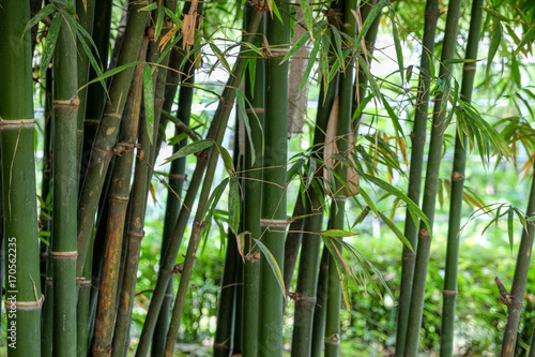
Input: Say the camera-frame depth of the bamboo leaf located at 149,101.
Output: It's 2.01 m away.
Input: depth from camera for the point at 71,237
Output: Somewhere near 2.04 m.
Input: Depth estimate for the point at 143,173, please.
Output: Looks like 2.33 m.
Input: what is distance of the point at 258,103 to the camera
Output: It's 2.33 m away.
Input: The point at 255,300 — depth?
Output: I'd say 2.30 m.
